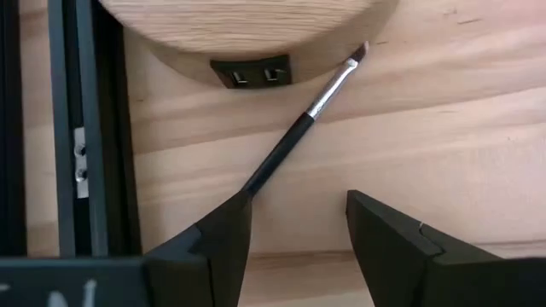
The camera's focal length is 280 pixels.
Image vertical correction to aim the gripper at the brush handle at pixel 304,123 ... up
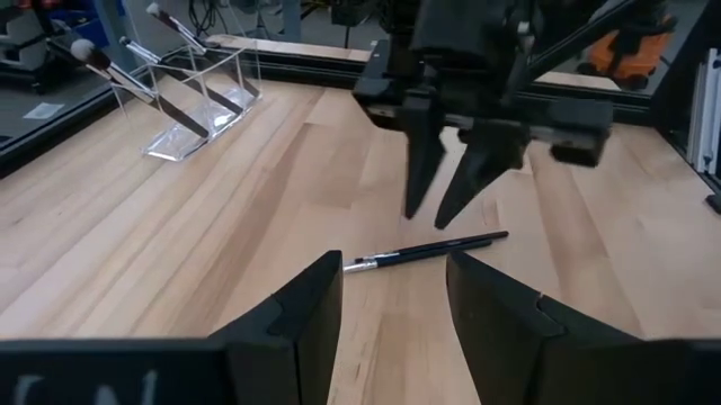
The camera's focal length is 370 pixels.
Image vertical correction to aim the gripper at the holder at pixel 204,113 ... up
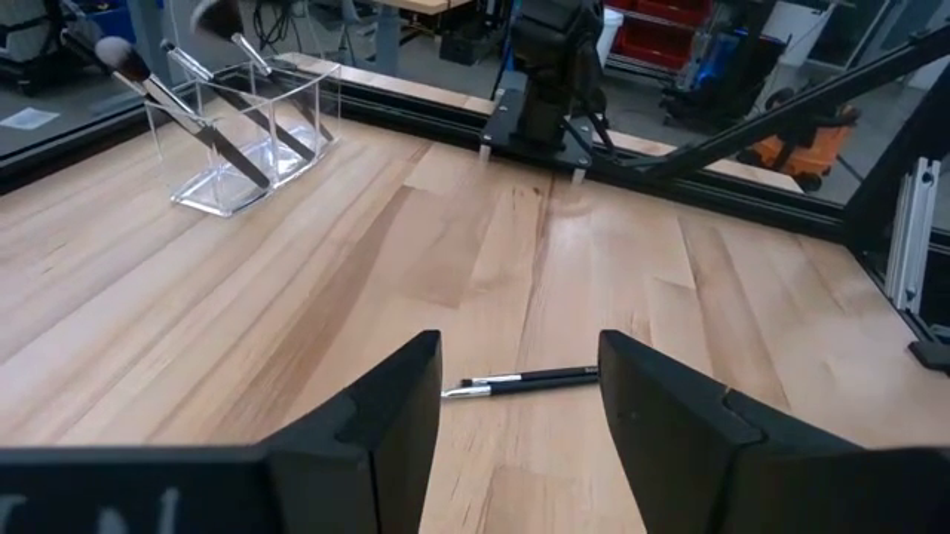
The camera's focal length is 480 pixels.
Image vertical correction to aim the gripper at the makeup brush at pixel 116,54 ... up
